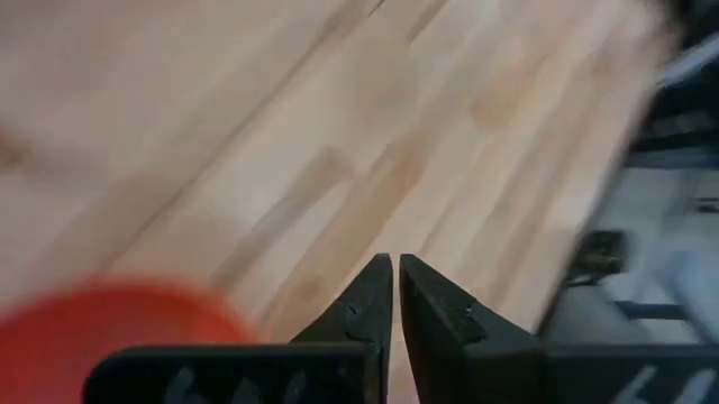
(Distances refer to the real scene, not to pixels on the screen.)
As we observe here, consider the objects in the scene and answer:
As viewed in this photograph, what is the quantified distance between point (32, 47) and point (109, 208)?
10.2 cm

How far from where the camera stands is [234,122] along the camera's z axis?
26.8cm

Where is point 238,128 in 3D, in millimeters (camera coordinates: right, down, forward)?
(-92, -57, 270)

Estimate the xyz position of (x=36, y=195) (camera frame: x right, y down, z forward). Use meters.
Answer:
(-0.193, -0.006, 0.213)

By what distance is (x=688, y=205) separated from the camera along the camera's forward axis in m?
2.391

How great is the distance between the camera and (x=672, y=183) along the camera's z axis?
91.25 inches

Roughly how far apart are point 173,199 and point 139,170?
28mm

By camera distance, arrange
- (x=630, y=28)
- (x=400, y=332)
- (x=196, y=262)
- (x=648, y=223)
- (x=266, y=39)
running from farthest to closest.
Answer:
1. (x=648, y=223)
2. (x=630, y=28)
3. (x=266, y=39)
4. (x=196, y=262)
5. (x=400, y=332)

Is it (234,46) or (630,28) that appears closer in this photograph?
(234,46)

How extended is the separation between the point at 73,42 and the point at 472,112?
0.337 m

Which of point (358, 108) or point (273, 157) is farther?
point (358, 108)

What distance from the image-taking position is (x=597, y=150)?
0.496m

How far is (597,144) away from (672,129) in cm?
33.3

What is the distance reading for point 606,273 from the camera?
41.5 centimetres

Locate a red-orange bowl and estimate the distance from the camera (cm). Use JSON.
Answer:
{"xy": [101, 330], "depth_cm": 22.6}

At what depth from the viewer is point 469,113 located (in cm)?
38.2

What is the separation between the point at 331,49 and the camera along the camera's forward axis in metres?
0.308

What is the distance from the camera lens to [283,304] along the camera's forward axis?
0.928ft
